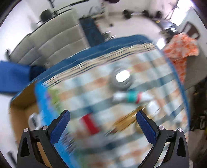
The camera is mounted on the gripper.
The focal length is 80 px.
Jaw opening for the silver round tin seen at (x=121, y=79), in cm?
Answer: 7.2 centimeters.
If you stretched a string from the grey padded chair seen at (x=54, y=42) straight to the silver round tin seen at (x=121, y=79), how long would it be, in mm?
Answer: 612 millimeters.
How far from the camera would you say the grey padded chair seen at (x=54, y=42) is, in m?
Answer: 0.482 meters.
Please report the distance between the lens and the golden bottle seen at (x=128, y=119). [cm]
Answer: 23.7 centimeters.
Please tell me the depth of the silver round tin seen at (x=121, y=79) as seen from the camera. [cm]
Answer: 22.5 centimeters.
